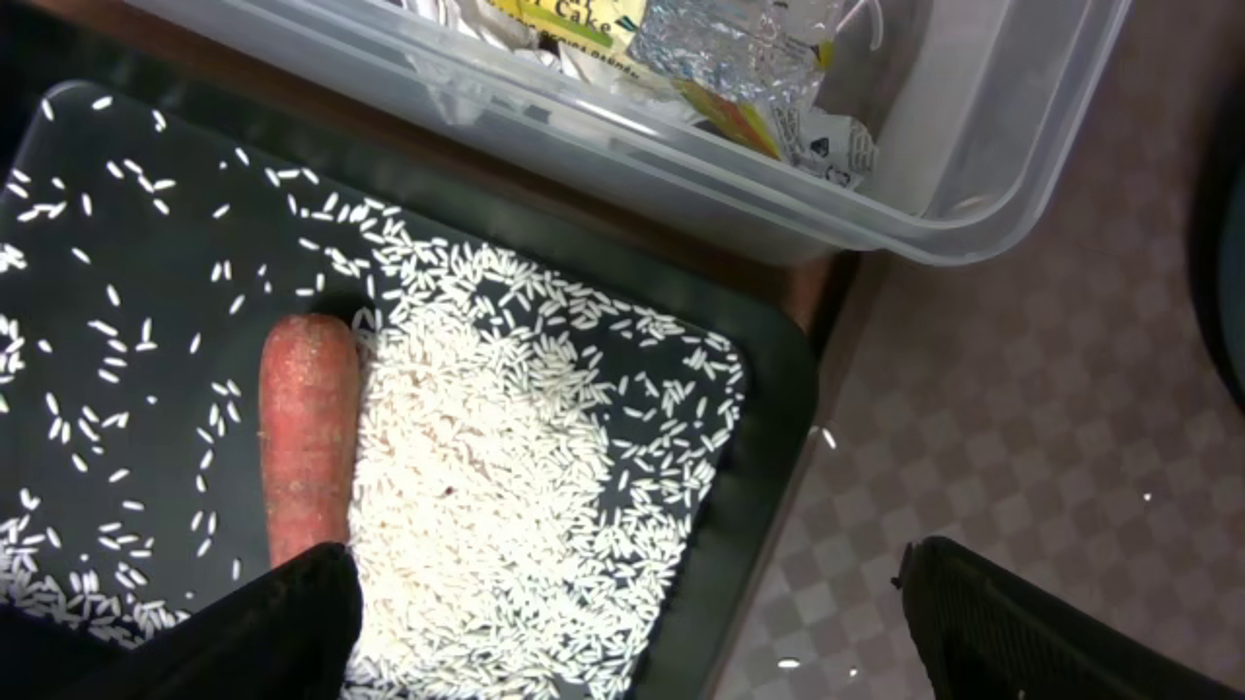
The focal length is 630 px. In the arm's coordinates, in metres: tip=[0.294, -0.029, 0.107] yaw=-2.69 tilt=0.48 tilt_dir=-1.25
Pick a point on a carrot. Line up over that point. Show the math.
Carrot: at (308, 366)
Where the gripper would land: (599, 461)
Error right in the picture ~ -0.084 m
Error up in the picture ~ 0.030 m
Picture right, in the arm's axes = (cos(yaw), sin(yaw)) = (cos(-2.69), sin(-2.69)) = (-0.900, -0.436)
Picture up, in the arm's axes = (-sin(yaw), cos(yaw)) = (0.436, -0.900)
Move = error right * picture right + error up * picture up = -0.084 * (-0.900, -0.436) + 0.030 * (0.436, -0.900) = (0.089, 0.010) m
Goal = tip + move = (0.294, -0.029) + (0.089, 0.010) = (0.383, -0.019) m
Length of the move = sqrt(0.089**2 + 0.010**2) = 0.090 m
Lined up before the move (within 0.02 m)? 0.090 >= 0.02, so no
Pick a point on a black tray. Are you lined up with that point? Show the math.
Black tray: at (53, 55)
Where the gripper would land: (599, 461)
Error right in the picture ~ -0.175 m
Error up in the picture ~ 0.127 m
Picture right, in the arm's axes = (cos(yaw), sin(yaw)) = (cos(-2.69), sin(-2.69)) = (-0.900, -0.436)
Picture up, in the arm's axes = (-sin(yaw), cos(yaw)) = (0.436, -0.900)
Move = error right * picture right + error up * picture up = -0.175 * (-0.900, -0.436) + 0.127 * (0.436, -0.900) = (0.213, -0.038) m
Goal = tip + move = (0.294, -0.029) + (0.213, -0.038) = (0.507, -0.067) m
Length of the move = sqrt(0.213**2 + (-0.038)**2) = 0.216 m
Lined up (within 0.02 m)? 0.216 >= 0.02, so no
